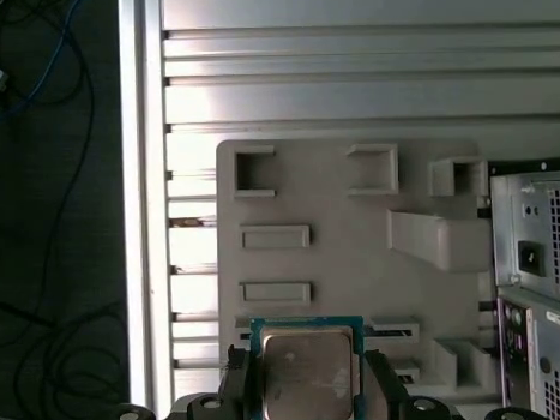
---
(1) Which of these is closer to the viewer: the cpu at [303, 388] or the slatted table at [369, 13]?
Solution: the cpu
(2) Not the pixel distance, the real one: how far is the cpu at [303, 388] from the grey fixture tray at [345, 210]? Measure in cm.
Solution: 25.0 cm
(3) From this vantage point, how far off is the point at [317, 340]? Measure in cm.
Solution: 15.6 cm
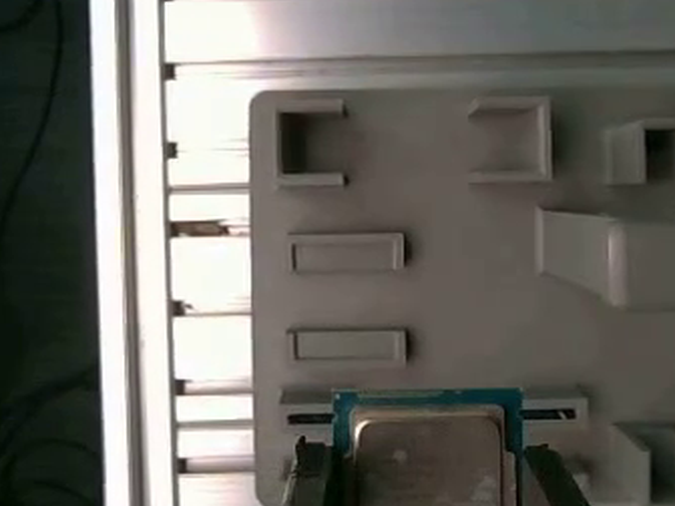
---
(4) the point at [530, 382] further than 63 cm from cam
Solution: no
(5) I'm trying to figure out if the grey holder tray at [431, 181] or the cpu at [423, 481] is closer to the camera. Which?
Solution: the cpu
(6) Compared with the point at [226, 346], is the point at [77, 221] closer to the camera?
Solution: no
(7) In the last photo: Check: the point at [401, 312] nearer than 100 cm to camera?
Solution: yes
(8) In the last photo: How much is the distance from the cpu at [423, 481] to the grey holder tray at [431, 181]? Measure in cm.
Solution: 24.7 cm
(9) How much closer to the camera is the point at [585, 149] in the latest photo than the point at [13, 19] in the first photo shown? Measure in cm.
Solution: 81.7 cm
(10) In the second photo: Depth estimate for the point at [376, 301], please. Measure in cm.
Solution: 39.6 cm
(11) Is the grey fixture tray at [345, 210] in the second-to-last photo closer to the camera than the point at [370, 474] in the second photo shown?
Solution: no
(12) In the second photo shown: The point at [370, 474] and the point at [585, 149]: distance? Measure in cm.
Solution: 27.3 cm
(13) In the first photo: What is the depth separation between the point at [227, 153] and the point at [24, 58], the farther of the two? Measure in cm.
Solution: 81.7 cm
